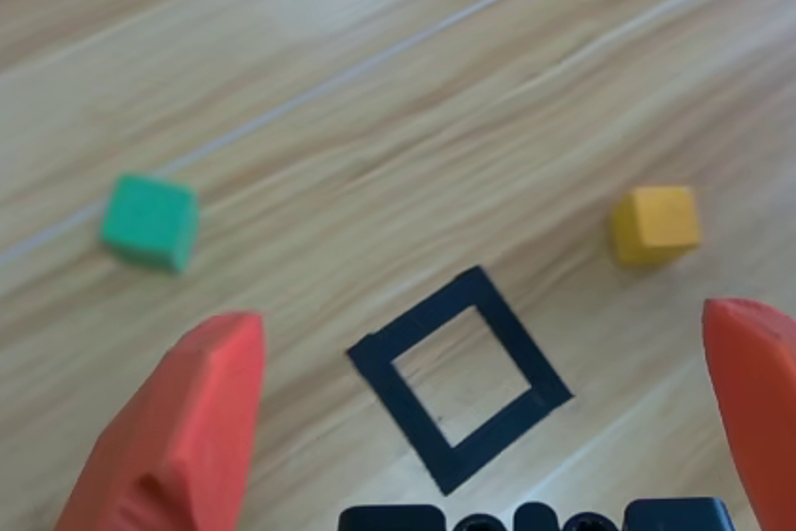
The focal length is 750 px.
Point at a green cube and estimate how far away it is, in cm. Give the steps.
Position in the image: (148, 227)
Edge pixels: (140, 263), (160, 182)
Size in pixels = √((160 − 140)² + (263 − 182)²) = 83 px
Physical size ≈ 4.6 cm
Depth = focal length × physical size ÷ size in pixels = 750 × 4.6 ÷ 83 = 41.6 cm
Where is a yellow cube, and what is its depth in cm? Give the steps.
Position in the image: (653, 223)
Edge pixels: (611, 226), (698, 226)
Size in pixels = 698 − 611 = 87 px
Physical size ≈ 5.4 cm
Depth = focal length × physical size ÷ size in pixels = 750 × 5.4 ÷ 87 = 46.6 cm
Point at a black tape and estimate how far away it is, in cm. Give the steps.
Position in the image: (450, 465)
Edge pixels: (411, 309), (508, 444)
Size in pixels = √((508 − 411)² + (444 − 309)²) = 166 px
Physical size ≈ 10.0 cm
Depth = focal length × physical size ÷ size in pixels = 750 × 10.0 ÷ 166 = 45.2 cm
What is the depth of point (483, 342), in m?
0.461
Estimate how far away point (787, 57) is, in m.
0.567
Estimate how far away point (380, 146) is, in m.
0.482
